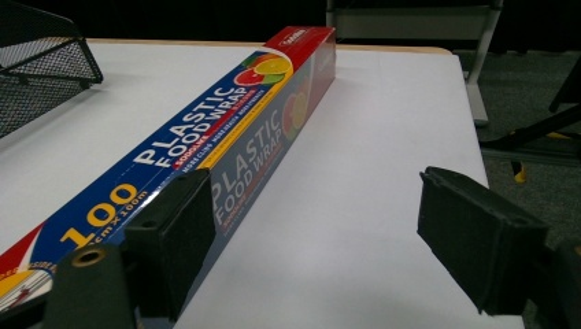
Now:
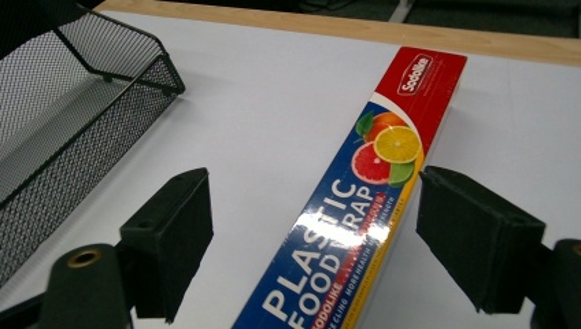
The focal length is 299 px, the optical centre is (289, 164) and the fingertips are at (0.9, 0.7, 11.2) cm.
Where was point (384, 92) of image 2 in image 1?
[269, 45]
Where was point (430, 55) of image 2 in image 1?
[307, 28]
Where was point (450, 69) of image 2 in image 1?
[319, 33]
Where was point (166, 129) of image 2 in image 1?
[77, 110]
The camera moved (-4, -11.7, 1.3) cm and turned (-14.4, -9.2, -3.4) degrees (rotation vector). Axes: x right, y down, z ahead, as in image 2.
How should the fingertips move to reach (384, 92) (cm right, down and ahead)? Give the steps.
Same point in image 1: (269, 45)
Lens distortion: small
Corrected for the turn = (269, 45) rotated by (14.4, 9.2, 3.4) degrees = (329, -55)
Disparity in y = -55 − 92 = -147 px
Pixels from centre = -55 − 164 = -219 px
Depth = (focal length × move down − pixels from centre × move ahead) ÷ disparity = (299 × (-11.7) − (-219) × 1.3) ÷ (-147) = (-3498.3 − (-284.7)) ÷ (-147) = -3213.6 ÷ (-147) = 21.9 cm
Right of the camera = (x − centre x) × depth ÷ focal length = (384 − 289) × 21.9 ÷ 299 = 7.0 cm
Down from the camera = (y − centre y) × depth ÷ focal length = (92 − 164) × 21.9 ÷ 299 = -5.3 cm
Offset = (right, down, depth) − fingertips = (7.0, -5.3, 21.9) − (0.9, 0.7, 11.2) = (6.1, -6.0, 10.7) cm
Between the fingers? no
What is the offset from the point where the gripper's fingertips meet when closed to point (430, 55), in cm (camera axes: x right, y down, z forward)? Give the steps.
Same point in image 1: (307, 28)
Lens distortion: small
Corrected for the turn = (307, 28) rotated by (14.4, 9.2, 3.4) degrees = (376, -80)
Disparity in y = -80 − 55 = -135 px
Pixels from centre = -80 − 164 = -244 px
Depth = (focal length × move down − pixels from centre × move ahead) ÷ disparity = (299 × (-11.7) − (-244) × 1.3) ÷ (-135) = (-3498.3 − (-317.2)) ÷ (-135) = -3181.1 ÷ (-135) = 23.6 cm
Right of the camera = (x − centre x) × depth ÷ focal length = (430 − 289) × 23.6 ÷ 299 = 11.1 cm
Down from the camera = (y − centre y) × depth ÷ focal length = (55 − 164) × 23.6 ÷ 299 = -8.6 cm
Offset = (right, down, depth) − fingertips = (11.1, -8.6, 23.6) − (0.9, 0.7, 11.2) = (10.2, -9.3, 12.4) cm
Between the fingers? no
